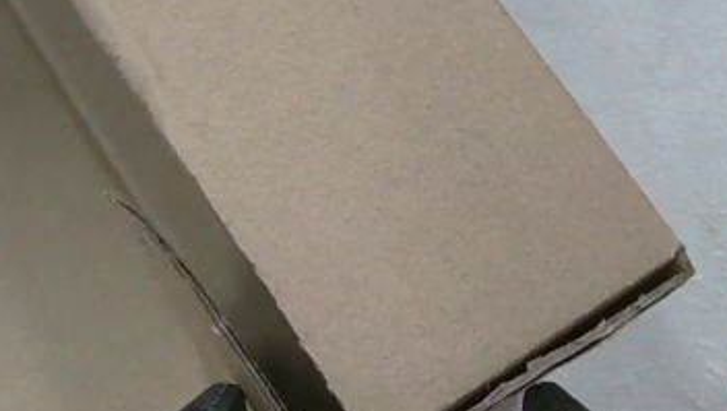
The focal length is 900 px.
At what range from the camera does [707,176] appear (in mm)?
221

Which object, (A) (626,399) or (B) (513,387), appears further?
(A) (626,399)

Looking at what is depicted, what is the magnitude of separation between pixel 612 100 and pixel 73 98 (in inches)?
5.12

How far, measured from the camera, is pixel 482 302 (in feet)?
0.357

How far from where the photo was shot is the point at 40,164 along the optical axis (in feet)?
0.687

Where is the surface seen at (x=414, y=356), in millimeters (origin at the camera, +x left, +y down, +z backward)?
(-6, 18, -106)

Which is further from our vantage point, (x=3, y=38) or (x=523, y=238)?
(x=3, y=38)

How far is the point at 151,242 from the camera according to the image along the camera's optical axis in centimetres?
20.1

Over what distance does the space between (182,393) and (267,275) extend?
0.095 metres

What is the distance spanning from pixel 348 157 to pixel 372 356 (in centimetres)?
2.5

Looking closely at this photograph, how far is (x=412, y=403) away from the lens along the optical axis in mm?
104

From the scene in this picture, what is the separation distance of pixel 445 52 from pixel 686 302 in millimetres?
119

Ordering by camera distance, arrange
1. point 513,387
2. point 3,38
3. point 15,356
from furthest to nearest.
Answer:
1. point 3,38
2. point 15,356
3. point 513,387

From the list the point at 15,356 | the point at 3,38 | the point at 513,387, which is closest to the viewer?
the point at 513,387

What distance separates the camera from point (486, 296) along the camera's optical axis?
109mm

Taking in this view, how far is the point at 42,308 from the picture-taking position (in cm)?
19.7

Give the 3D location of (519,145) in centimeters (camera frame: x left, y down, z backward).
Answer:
(-2.0, -0.7, -11.6)

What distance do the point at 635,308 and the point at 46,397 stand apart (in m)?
0.131

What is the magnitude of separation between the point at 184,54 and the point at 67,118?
4.21 inches

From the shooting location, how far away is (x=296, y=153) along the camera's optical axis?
0.114 metres

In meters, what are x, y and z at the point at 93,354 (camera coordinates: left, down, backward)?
(0.059, 0.033, -0.195)

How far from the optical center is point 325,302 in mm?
107

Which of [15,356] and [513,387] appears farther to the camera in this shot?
[15,356]
